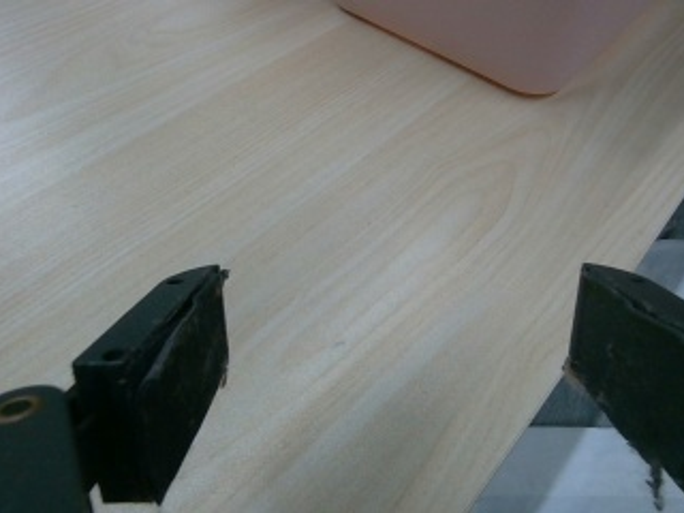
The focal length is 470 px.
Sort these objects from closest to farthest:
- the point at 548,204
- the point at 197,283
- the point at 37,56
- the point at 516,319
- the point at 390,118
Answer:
the point at 197,283, the point at 516,319, the point at 548,204, the point at 390,118, the point at 37,56

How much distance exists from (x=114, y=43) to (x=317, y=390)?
8.52 inches

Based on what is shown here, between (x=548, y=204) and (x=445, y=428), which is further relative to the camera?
(x=548, y=204)

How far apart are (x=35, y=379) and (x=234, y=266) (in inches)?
2.68

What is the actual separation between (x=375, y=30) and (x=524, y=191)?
5.18 inches

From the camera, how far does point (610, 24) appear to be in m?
0.19

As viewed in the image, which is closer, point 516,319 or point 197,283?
point 197,283

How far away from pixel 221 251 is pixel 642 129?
0.648ft

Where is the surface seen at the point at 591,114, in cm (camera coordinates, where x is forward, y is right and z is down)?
(21.6, 12.0, -6.8)

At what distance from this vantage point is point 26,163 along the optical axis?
0.643 feet

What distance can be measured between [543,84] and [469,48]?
39mm

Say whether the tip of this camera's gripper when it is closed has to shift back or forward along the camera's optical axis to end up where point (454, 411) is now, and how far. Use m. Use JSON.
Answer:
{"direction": "forward", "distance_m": 0.024}

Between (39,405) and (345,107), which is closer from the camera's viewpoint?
(39,405)

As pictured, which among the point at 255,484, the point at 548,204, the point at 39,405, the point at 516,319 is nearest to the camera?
the point at 39,405

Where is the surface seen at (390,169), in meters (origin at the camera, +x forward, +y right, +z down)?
(0.194, 0.020, -0.036)

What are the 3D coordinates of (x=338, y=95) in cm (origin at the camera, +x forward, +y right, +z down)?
(22.3, -0.1, -7.8)

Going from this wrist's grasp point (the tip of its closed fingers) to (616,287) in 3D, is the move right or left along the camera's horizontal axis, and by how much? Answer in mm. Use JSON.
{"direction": "right", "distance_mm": 36}

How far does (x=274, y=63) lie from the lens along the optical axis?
0.780 feet

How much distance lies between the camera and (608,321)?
84 mm

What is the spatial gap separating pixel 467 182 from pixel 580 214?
0.152ft

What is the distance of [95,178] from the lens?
0.628 ft

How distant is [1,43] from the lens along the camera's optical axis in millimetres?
246

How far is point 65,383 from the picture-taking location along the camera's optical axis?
5.52 inches

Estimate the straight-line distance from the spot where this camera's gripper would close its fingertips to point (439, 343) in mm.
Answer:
45

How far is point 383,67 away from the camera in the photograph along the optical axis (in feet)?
0.77

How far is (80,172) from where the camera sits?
0.635 feet

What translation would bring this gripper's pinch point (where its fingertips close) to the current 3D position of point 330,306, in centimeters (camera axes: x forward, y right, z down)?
(4.4, -1.9, 0.9)
